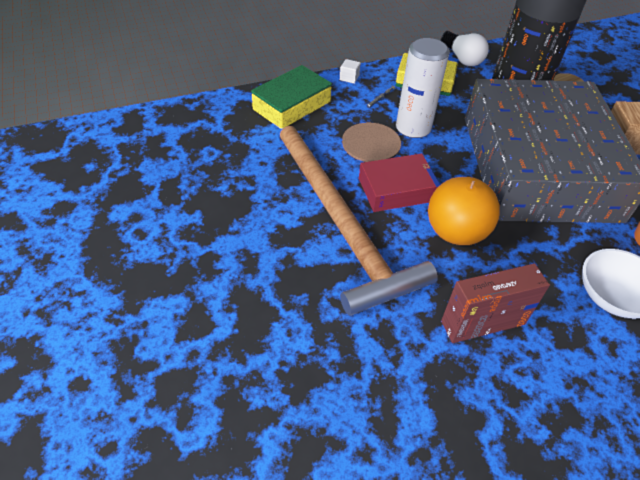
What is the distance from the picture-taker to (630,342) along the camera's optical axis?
0.579 metres

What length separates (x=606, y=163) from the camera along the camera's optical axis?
25.96 inches

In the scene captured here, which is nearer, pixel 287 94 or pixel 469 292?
pixel 469 292

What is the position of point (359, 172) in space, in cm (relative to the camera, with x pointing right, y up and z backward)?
(5.3, 9.1, -72.3)

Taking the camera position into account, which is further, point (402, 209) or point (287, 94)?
point (287, 94)

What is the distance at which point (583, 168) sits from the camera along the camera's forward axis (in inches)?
25.67

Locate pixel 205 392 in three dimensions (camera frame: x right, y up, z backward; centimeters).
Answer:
(-11.3, -15.0, -52.7)

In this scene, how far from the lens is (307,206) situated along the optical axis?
0.695m

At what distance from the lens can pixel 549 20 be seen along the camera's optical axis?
0.714 meters

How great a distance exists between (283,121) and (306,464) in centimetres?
48.5

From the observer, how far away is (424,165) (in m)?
0.710

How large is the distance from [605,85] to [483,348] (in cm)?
58.6

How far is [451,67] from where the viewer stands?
86.6cm

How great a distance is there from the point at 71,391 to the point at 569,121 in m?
0.679

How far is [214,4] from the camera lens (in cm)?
295.2

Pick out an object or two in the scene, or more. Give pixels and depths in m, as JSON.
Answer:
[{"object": "bulb", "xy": [467, 47], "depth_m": 0.887}, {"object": "bowl", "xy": [614, 281], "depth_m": 0.627}]

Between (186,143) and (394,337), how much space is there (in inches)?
16.29
